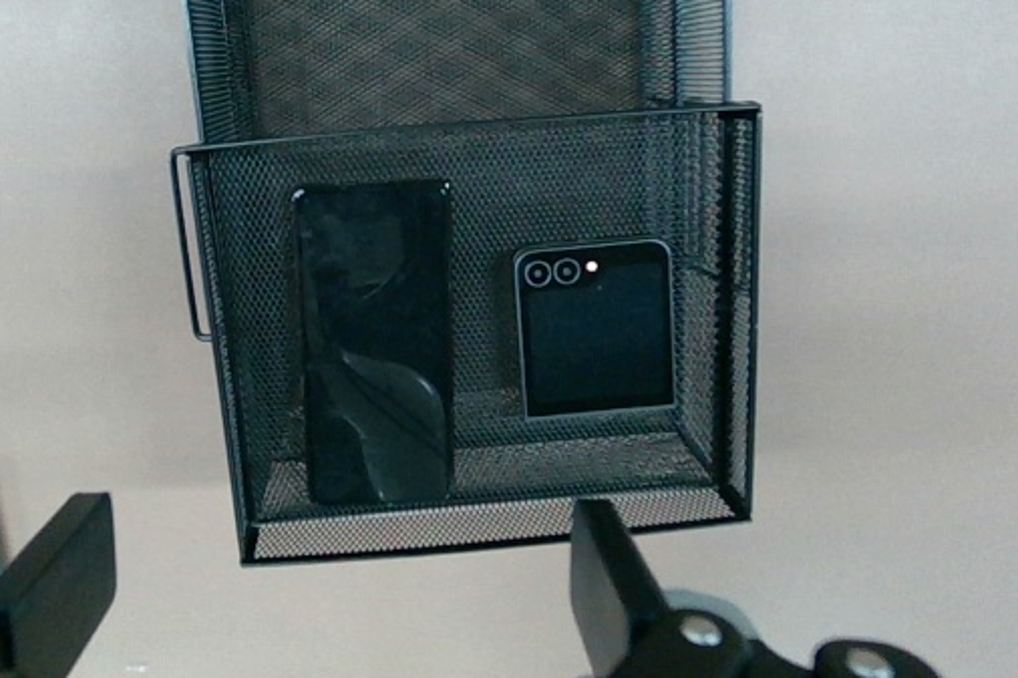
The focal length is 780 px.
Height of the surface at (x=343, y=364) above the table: 5.6 inches.
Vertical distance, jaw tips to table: 13.1 inches.
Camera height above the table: 19.0 inches.
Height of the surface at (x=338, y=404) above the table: 5.6 inches.
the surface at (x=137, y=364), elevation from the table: 0.0 inches.
